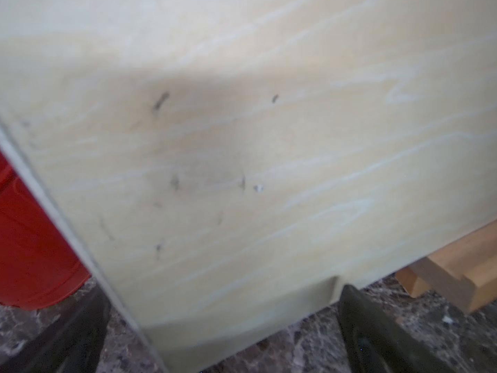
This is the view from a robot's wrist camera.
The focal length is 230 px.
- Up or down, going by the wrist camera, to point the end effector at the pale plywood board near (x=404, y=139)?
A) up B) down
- A
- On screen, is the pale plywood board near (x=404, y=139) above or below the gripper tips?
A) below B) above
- B
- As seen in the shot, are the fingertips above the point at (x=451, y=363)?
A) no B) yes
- B
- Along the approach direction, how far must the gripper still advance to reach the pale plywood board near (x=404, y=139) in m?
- 0.009 metres
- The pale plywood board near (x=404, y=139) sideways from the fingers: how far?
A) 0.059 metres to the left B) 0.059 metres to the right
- B
